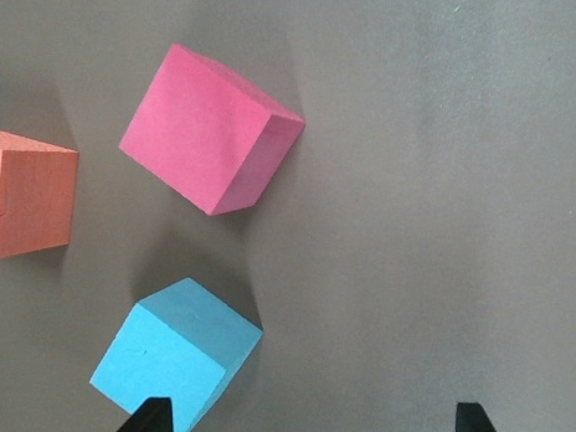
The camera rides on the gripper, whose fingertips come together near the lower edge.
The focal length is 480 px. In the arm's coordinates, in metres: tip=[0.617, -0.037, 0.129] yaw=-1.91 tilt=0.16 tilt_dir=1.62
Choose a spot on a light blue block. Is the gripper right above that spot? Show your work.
Light blue block: at (183, 344)
Going straight down, the gripper lands at: (361, 313)
Gap right in the image: about -0.089 m
Gap up in the image: about -0.002 m
Image right, in the arm's axes = (cos(yaw), sin(yaw)) = (cos(-1.91), sin(-1.91)) = (-0.333, -0.943)
Image up, in the arm's axes = (-sin(yaw), cos(yaw)) = (0.943, -0.333)
Move = gap right * image right + gap up * image up = -0.089 * (-0.333, -0.943) + (-0.002) * (0.943, -0.333) = (0.028, 0.085) m
New position = tip + move = (0.617, -0.037) + (0.028, 0.085) = (0.645, 0.048) m
Distance to move = sqrt(0.028^2 + 0.085^2) = 0.089 m
Lined up (within 0.02 m)? 0.089 >= 0.02, so no
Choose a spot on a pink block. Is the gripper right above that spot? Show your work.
Pink block: at (207, 133)
Going straight down, the gripper lands at: (361, 313)
Gap right in the image: about -0.065 m
Gap up in the image: about 0.106 m
Image right, in the arm's axes = (cos(yaw), sin(yaw)) = (cos(-1.91), sin(-1.91)) = (-0.333, -0.943)
Image up, in the arm's axes = (-sin(yaw), cos(yaw)) = (0.943, -0.333)
Move = gap right * image right + gap up * image up = -0.065 * (-0.333, -0.943) + 0.106 * (0.943, -0.333) = (0.122, 0.026) m
New position = tip + move = (0.617, -0.037) + (0.122, 0.026) = (0.739, -0.011) m
Distance to move = sqrt(0.122^2 + 0.026^2) = 0.125 m
Lined up (within 0.02 m)? 0.125 >= 0.02, so no
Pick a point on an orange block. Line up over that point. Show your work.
Orange block: at (9, 183)
Going straight down, the gripper lands at: (361, 313)
Gap right in the image: about -0.187 m
Gap up in the image: about 0.086 m
Image right, in the arm's axes = (cos(yaw), sin(yaw)) = (cos(-1.91), sin(-1.91)) = (-0.333, -0.943)
Image up, in the arm's axes = (-sin(yaw), cos(yaw)) = (0.943, -0.333)
Move = gap right * image right + gap up * image up = -0.187 * (-0.333, -0.943) + 0.086 * (0.943, -0.333) = (0.143, 0.148) m
New position = tip + move = (0.617, -0.037) + (0.143, 0.148) = (0.760, 0.111) m
Distance to move = sqrt(0.143^2 + 0.148^2) = 0.206 m
Lined up before moving (within 0.02 m)? 0.206 >= 0.02, so no
